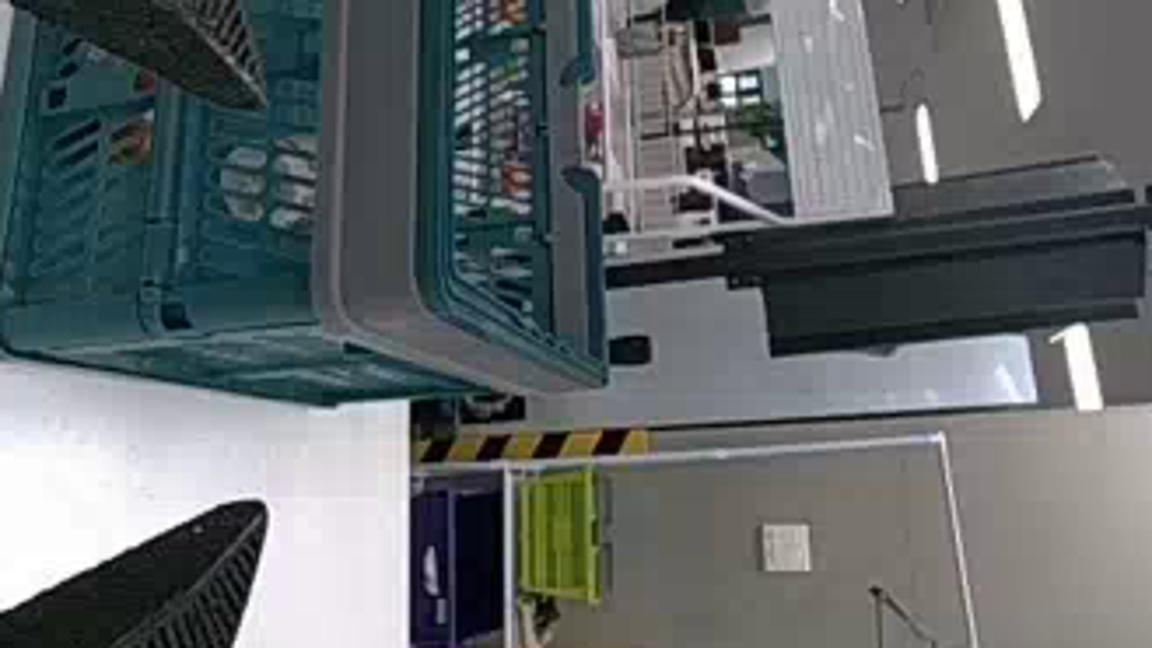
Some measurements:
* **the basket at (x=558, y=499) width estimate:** 0.20m
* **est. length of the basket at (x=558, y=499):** 0.31m
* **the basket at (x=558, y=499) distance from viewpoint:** 2.01m
